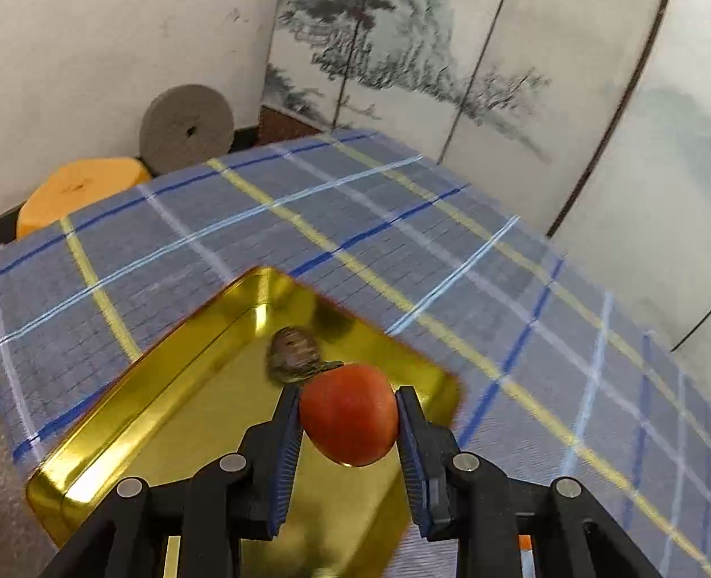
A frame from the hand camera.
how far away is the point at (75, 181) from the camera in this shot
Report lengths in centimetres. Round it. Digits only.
60
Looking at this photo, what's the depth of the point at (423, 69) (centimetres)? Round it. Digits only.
102
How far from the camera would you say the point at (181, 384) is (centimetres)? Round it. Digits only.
22
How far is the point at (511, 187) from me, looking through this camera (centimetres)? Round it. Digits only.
91
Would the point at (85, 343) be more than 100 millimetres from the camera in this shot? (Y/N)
Y
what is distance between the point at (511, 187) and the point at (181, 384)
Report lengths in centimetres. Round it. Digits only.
97
